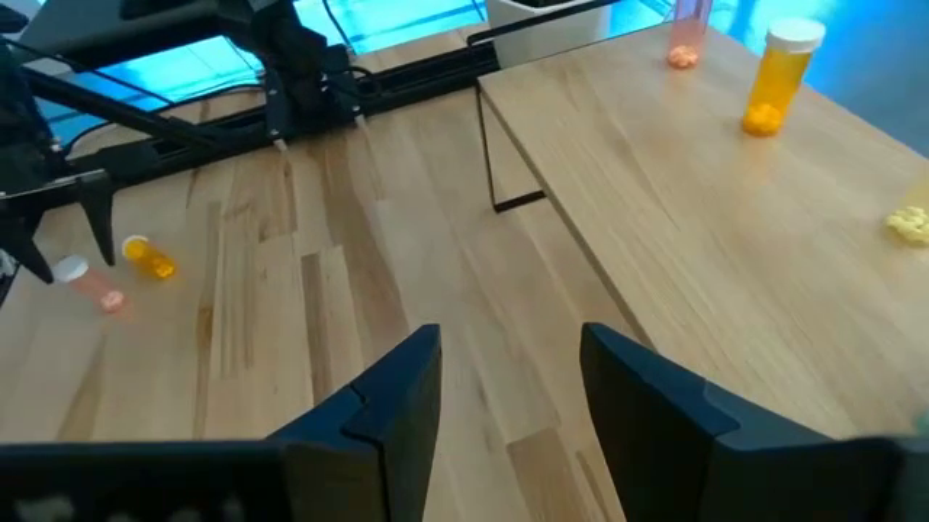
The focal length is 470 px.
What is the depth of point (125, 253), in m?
0.486
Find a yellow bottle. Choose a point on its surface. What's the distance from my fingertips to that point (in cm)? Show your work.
Where the fingertips would meet: pixel (518, 341), depth ≈ 10.9 cm
Yellow bottle: pixel (794, 34), depth ≈ 24.9 cm
Ahead = object depth − fingertip depth = 24.9 − 10.9 = 14.0 cm
Right of the fingertips ≈ 16.1 cm
Down from the fingertips ≈ -14.0 cm
Distance = √(ahead² + right² + down²) = √(14.0² + 16.1² + (-14.0)²) = 25.5 cm
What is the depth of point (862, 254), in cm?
22.7
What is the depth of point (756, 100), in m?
0.283
